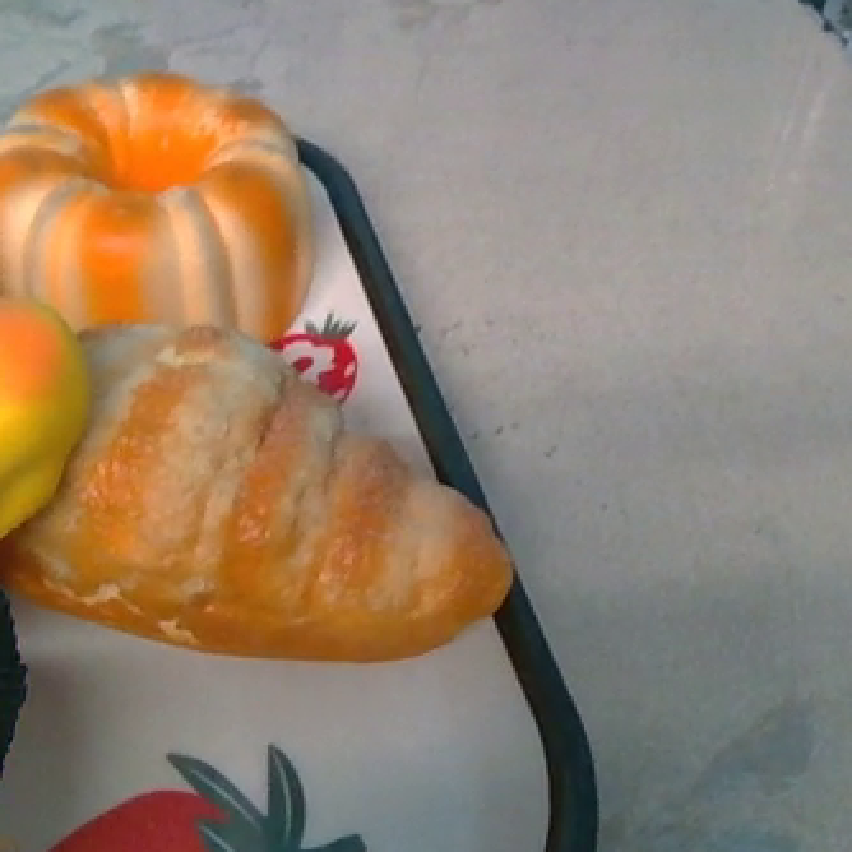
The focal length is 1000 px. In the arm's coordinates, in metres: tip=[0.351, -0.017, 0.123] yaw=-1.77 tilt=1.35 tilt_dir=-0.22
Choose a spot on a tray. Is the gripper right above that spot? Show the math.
Tray: at (559, 753)
Where the gripper would land: below the image
Offset right in the image ≈ 0.019 m
Offset up in the image ≈ 0.037 m
Image right, in the arm's axes = (cos(yaw), sin(yaw)) = (cos(-1.77), sin(-1.77)) = (-0.198, -0.980)
Image up, in the arm's axes = (-sin(yaw), cos(yaw)) = (0.980, -0.198)
Move = offset right × image right + offset up × image up = 0.019 × (-0.198, -0.980) + 0.037 × (0.980, -0.198) = (0.032, -0.026) m
Target = tip + move = (0.351, -0.017) + (0.032, -0.026) = (0.383, -0.043) m
Length of the move = √(0.032² + (-0.026)²) = 0.041 m
Lined up (within 0.02 m)? 0.041 ≥ 0.02, so no
